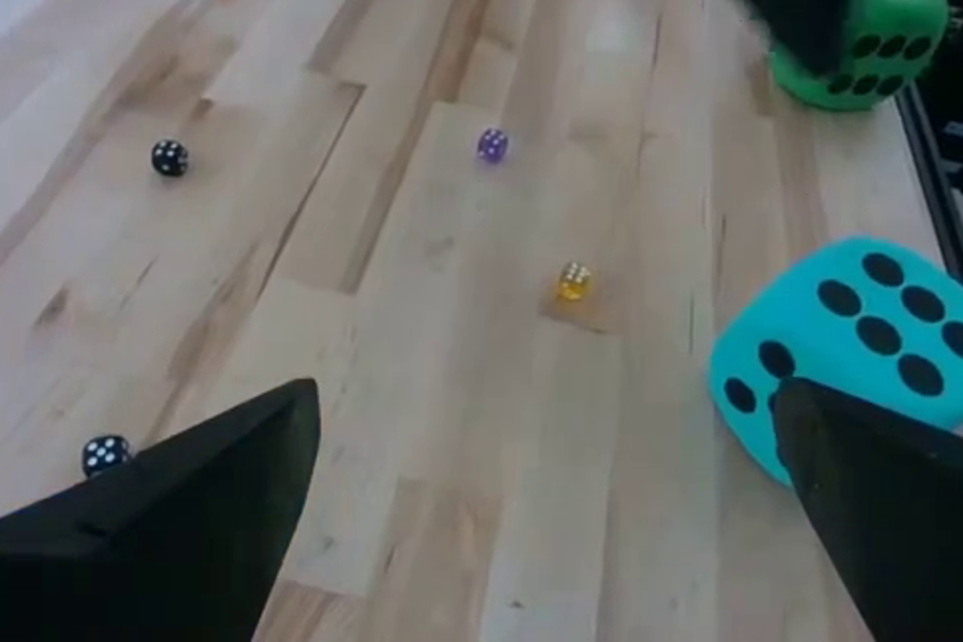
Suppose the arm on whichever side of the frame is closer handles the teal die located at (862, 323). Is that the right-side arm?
Yes.
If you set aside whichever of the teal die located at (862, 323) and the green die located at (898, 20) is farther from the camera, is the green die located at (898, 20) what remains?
No.
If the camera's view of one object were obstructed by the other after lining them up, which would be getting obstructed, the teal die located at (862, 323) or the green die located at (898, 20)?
The green die.
